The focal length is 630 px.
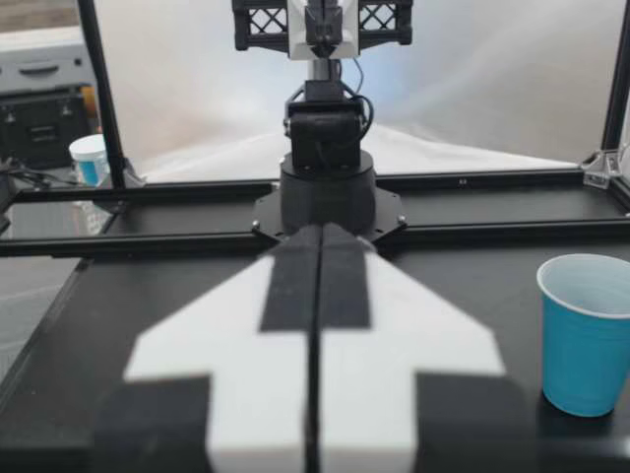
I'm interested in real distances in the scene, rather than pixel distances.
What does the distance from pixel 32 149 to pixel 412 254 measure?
8.981 ft

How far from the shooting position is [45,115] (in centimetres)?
299.9

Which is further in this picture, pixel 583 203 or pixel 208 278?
pixel 583 203

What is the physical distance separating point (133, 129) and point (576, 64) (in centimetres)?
68.8

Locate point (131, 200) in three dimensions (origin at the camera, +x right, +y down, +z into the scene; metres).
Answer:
(-0.278, -0.070, 0.967)

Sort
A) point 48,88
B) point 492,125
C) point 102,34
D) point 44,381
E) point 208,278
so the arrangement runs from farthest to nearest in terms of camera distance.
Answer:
point 48,88 > point 492,125 > point 102,34 > point 208,278 > point 44,381

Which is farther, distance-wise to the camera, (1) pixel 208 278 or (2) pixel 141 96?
(2) pixel 141 96

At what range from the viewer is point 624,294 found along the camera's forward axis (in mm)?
526

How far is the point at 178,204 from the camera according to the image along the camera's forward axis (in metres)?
0.950

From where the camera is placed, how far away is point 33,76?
2991 mm

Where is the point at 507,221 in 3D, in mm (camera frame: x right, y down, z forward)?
(260, -33, 834)

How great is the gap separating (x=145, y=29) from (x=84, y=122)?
2364mm

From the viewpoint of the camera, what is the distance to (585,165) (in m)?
0.993

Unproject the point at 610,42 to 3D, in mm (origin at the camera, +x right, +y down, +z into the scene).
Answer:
(454, -308, 950)

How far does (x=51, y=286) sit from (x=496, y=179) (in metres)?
0.662

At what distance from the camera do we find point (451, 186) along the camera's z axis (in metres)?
0.982

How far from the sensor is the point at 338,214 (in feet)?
2.566

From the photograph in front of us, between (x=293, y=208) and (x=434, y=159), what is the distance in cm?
35.4

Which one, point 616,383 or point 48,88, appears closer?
point 616,383

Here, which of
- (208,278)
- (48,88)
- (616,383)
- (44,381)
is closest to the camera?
(616,383)

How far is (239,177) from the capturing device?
100.1 centimetres

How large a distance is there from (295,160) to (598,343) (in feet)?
1.367

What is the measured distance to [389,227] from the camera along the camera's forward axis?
808 millimetres
